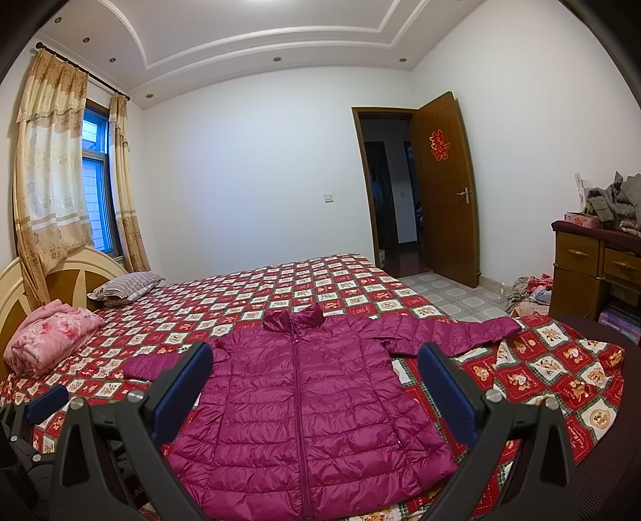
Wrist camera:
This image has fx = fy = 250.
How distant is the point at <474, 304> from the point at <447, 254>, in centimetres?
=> Roughly 87 cm
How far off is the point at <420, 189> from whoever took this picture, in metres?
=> Roughly 2.69 m
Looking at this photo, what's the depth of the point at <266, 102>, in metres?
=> Roughly 2.15 m
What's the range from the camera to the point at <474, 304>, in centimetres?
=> Roughly 176 cm
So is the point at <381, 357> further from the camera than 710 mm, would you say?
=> No
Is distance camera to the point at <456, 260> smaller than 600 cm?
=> Yes
